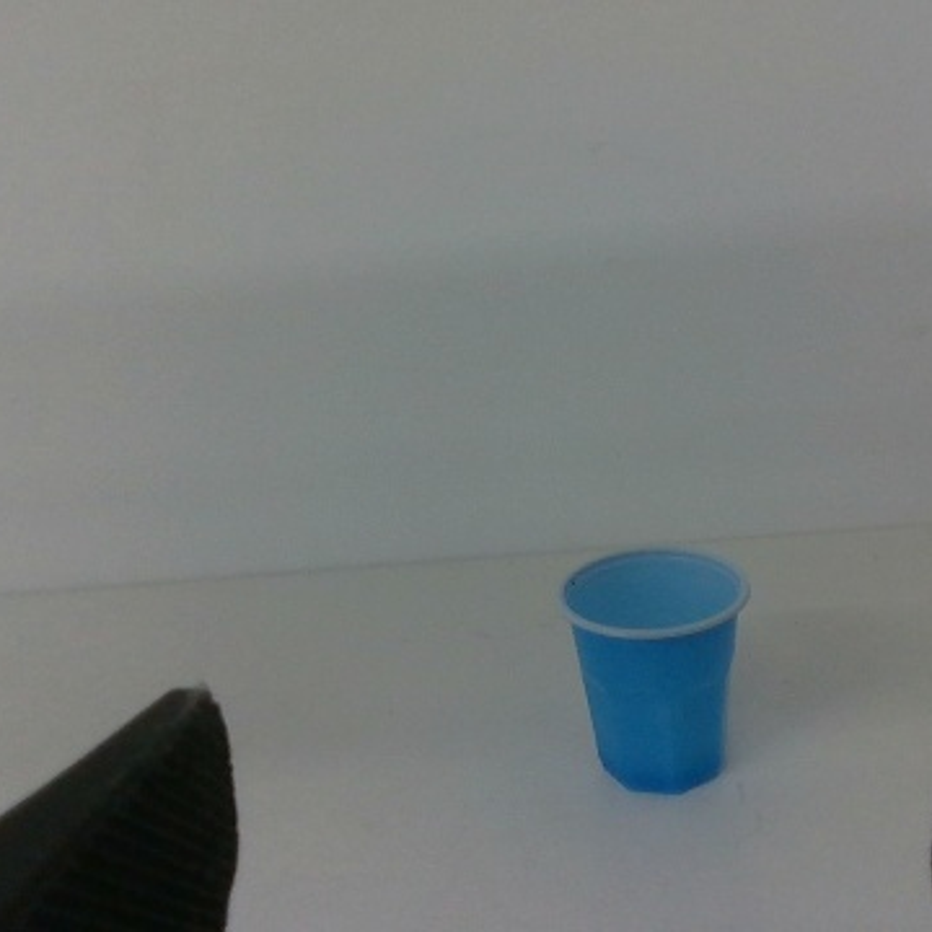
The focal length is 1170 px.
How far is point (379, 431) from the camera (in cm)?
63.6
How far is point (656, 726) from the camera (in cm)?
42.4
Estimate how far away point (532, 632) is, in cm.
57.5
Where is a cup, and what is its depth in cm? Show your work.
Pixel: (656, 671)
Edges: (654, 550), (654, 793)
Size in the image = 793 - 550 = 243 px
True size ~ 9.2 cm
Distance = focal length * true size / size in the image = 1170 * 9.2 / 243 = 44.3 cm
